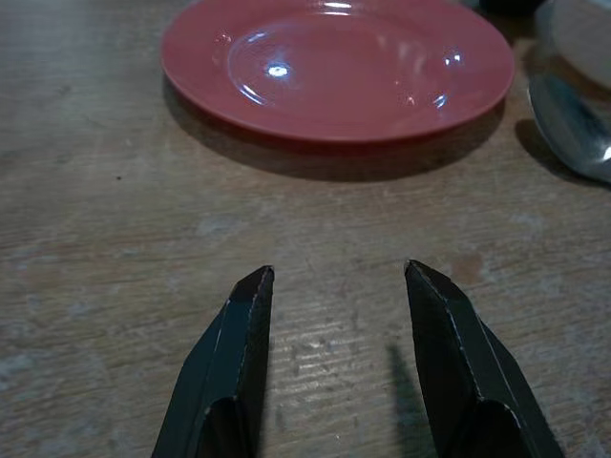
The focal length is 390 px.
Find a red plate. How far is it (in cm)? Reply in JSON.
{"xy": [348, 71], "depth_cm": 23.2}
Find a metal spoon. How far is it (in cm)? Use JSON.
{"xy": [574, 131], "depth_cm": 17.9}
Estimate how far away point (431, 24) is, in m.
0.25
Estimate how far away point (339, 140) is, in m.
0.16
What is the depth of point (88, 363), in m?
0.12
